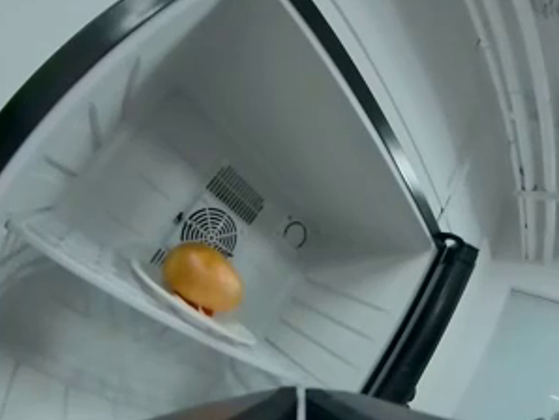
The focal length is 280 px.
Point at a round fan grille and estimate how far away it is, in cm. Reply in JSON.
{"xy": [207, 225], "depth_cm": 37.4}
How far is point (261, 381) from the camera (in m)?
0.400
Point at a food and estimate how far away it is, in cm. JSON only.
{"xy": [199, 272], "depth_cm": 26.8}
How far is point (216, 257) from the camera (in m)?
0.284
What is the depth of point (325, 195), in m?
0.386
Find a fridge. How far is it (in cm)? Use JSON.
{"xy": [207, 113], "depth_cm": 34.4}
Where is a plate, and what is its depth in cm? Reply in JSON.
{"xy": [203, 323], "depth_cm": 24.0}
